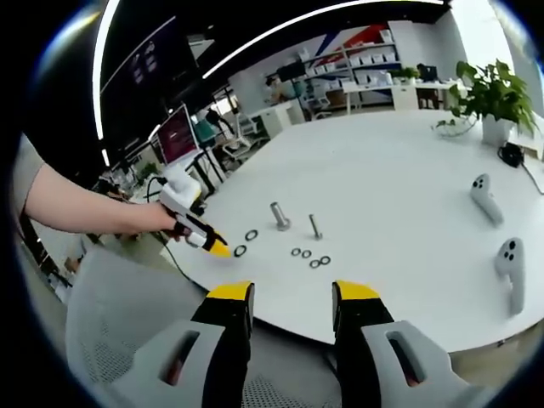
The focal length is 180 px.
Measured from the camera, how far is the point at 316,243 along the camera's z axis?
0.35m

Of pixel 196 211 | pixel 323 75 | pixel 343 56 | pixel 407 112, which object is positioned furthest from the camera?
pixel 323 75

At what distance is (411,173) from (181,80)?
202.47 inches

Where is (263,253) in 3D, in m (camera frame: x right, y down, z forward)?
(-0.049, 0.107, 0.375)

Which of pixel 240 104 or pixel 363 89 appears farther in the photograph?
pixel 240 104

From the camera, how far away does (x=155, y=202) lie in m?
0.28

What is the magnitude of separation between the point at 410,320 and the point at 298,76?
165.42 inches

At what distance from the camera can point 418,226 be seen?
0.896 feet

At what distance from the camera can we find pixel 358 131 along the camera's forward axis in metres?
0.74

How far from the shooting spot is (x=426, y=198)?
31.2 cm

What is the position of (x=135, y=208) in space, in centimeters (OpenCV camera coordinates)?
(-27.2, 0.8, 24.1)

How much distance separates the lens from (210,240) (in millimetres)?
323

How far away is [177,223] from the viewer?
28.6cm

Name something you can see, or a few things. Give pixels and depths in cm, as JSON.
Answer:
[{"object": "washers", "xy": [240, 252], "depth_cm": 40.3}]

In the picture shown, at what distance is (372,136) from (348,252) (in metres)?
0.57

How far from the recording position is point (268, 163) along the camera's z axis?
2.576ft

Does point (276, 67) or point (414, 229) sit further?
point (276, 67)

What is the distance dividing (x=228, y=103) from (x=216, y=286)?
647.1 cm
